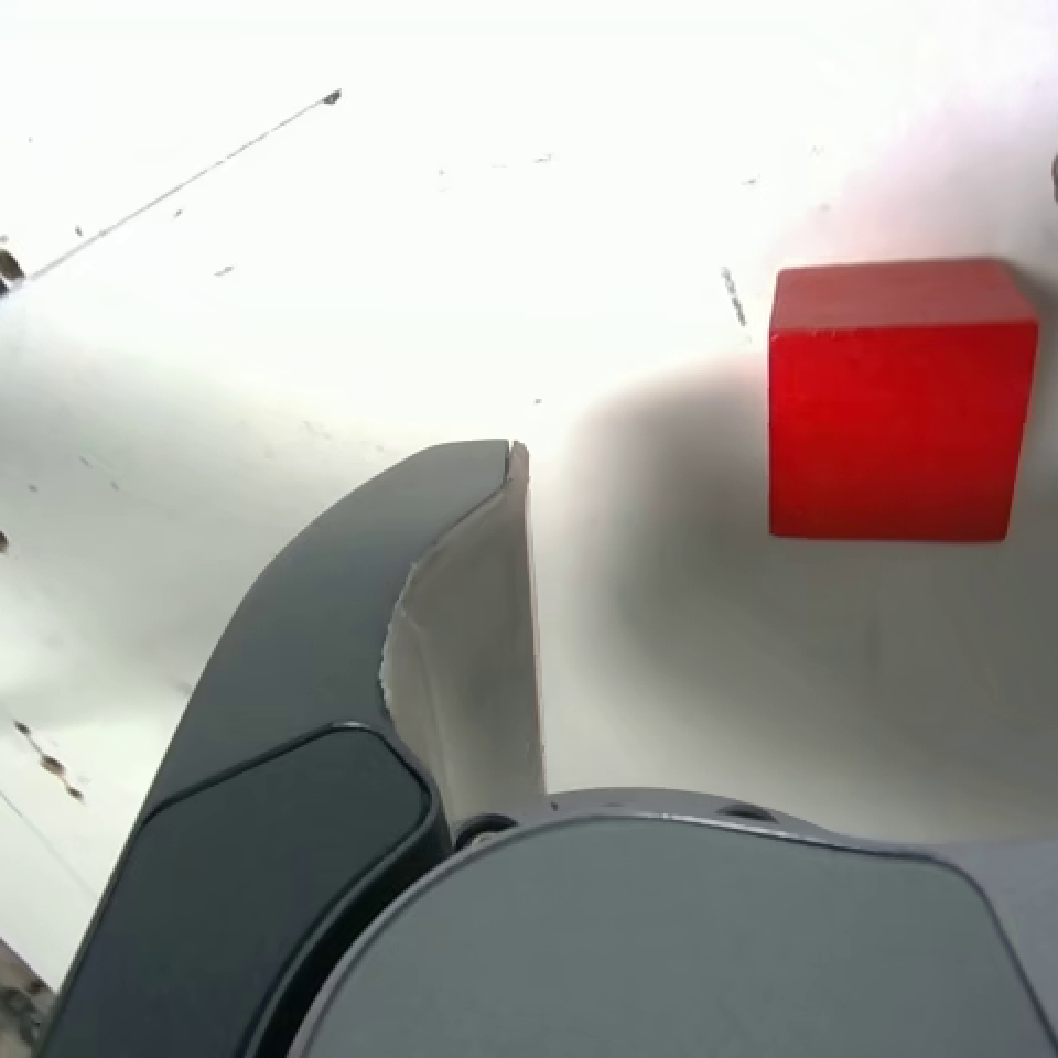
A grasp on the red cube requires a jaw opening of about 4.0 centimeters.
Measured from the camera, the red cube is 14.1 centimeters away.
